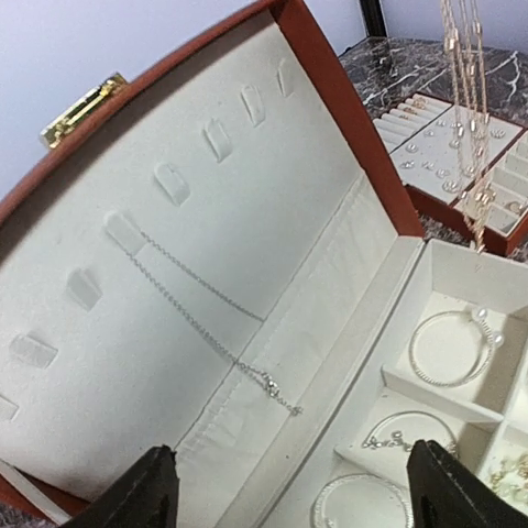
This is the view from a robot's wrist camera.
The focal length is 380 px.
Adding atmospheric haze in post, where far objects fade toward gray, which of the gold clasp near (x=98, y=96) or the lid near (x=205, y=226) would fade more toward gray? the lid
If this photo were turned upside down, which would then appear lower in it: the gold clasp near (x=98, y=96) or the lid near (x=205, y=226)? the gold clasp
For the lid near (x=205, y=226) and the gold clasp near (x=98, y=96) to be equally far from the camera by moving only the gold clasp near (x=98, y=96), should the gold clasp near (x=98, y=96) go toward the camera or away from the camera? away from the camera
If a tag for the gripper must sit beside it facing the gold clasp near (x=98, y=96), should it go on the gripper's left or right side? left
If the arm picks up the lid near (x=205, y=226) and sets it down on the gold clasp near (x=98, y=96), is its sideways motion in the image leftward? yes
